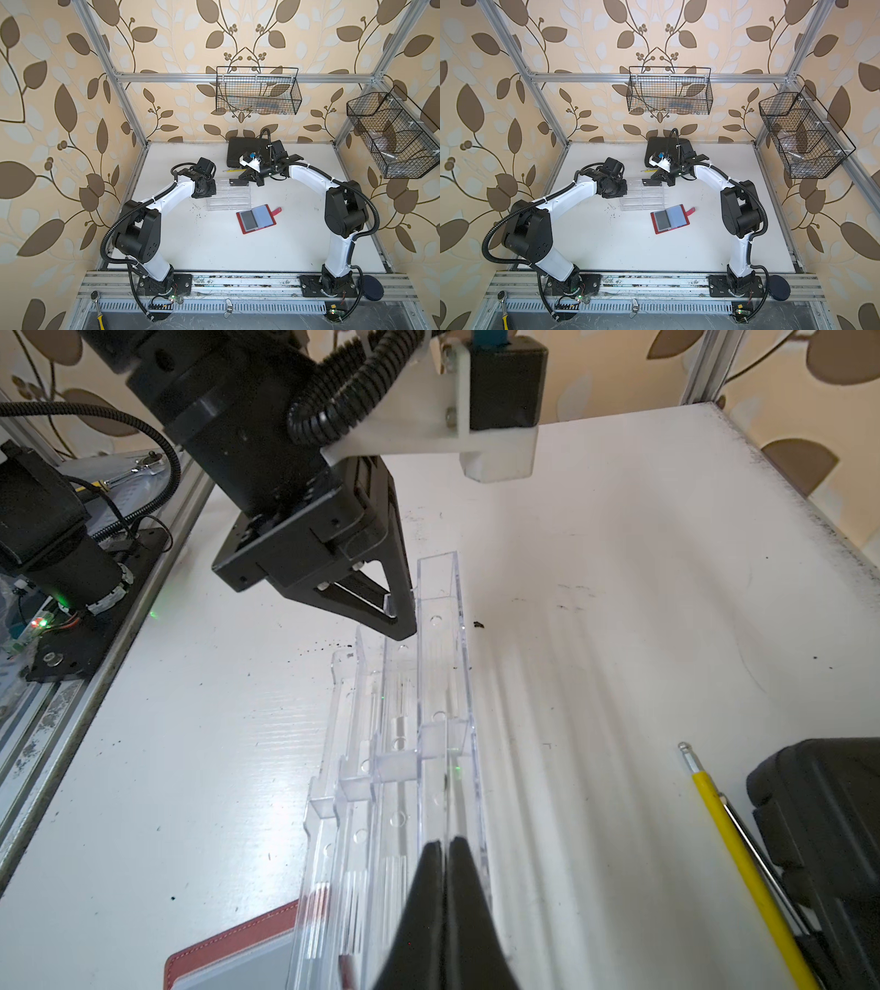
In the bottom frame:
gripper to the black case at pixel (871, 844): go left or go right? Right
What is the remaining forward travel for the fingers to reach the black case at pixel (871, 844)? About 5.4 cm
